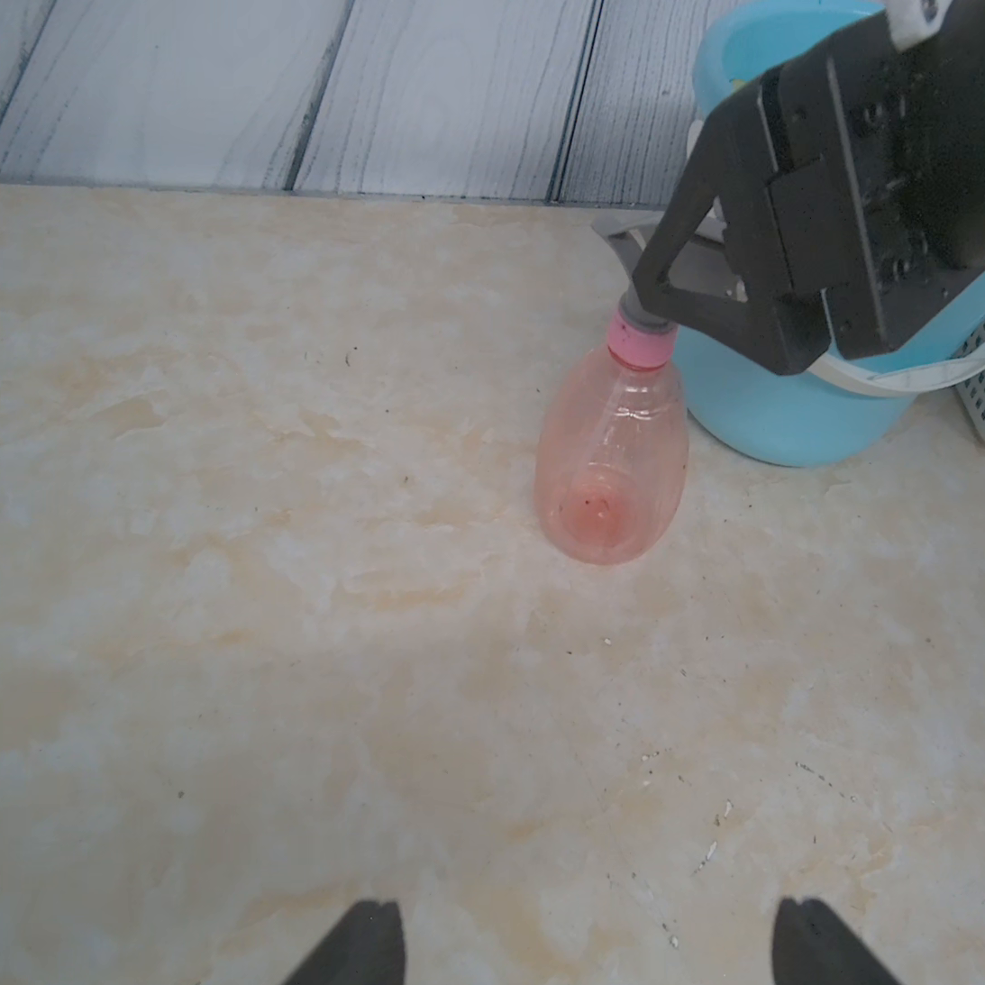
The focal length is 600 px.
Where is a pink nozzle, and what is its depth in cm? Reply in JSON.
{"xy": [637, 347], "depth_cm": 24.8}
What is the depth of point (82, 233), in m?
0.427
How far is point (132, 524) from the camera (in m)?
0.330
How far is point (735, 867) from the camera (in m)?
0.290
